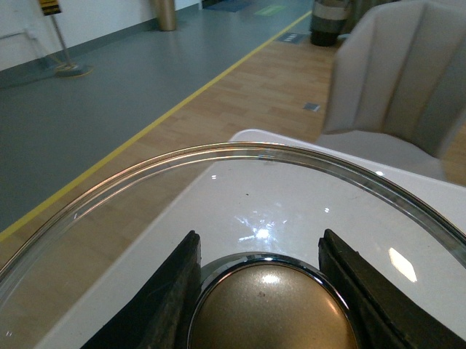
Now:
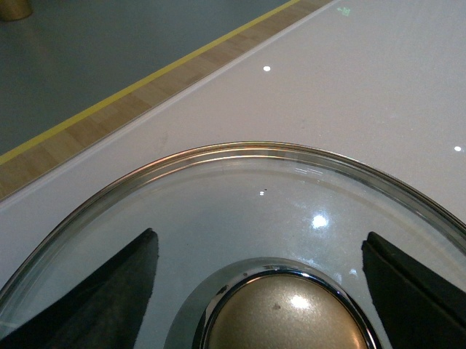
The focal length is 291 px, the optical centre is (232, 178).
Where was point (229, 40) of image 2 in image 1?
[162, 123]
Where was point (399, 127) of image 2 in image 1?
hidden
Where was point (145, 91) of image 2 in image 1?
[90, 182]
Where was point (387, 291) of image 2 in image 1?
on the gripper
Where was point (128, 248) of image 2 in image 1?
on the gripper
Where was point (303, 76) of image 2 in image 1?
hidden
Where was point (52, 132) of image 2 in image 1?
out of view
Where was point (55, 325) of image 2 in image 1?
on the gripper
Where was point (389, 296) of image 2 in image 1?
on the gripper
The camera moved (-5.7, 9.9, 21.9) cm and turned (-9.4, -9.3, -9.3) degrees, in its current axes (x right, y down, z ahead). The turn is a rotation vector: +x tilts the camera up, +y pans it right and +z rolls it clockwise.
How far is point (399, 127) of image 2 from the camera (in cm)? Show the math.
Match in image 1: hidden, so can't triangulate
Estimated depth ≈ 21.8 cm
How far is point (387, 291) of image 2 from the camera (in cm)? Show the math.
Match in image 1: it moves with the camera, so can't triangulate
Estimated depth ≈ 8.5 cm
